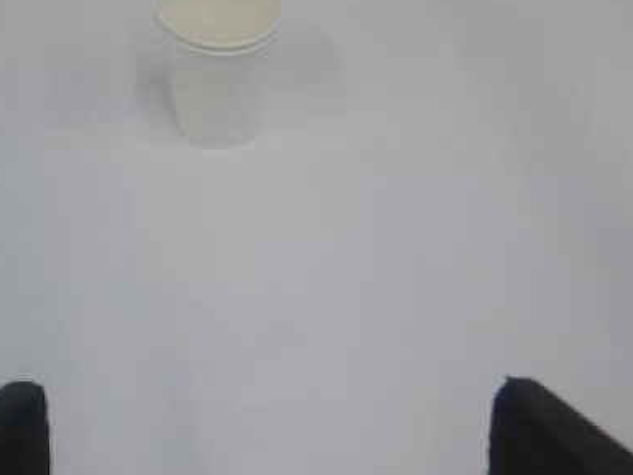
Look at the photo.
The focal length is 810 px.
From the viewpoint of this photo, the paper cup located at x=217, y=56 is 41.3cm away.
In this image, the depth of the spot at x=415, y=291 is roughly 42.5cm.
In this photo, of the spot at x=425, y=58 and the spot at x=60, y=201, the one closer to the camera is the spot at x=60, y=201.
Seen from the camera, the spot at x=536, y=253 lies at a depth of 44.7cm.
